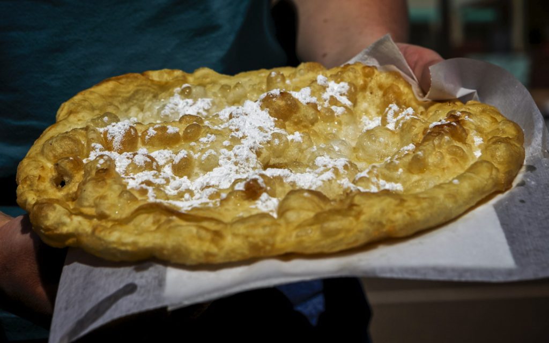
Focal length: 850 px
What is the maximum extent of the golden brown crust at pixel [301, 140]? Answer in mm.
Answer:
290
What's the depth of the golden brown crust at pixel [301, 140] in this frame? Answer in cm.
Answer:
51.5
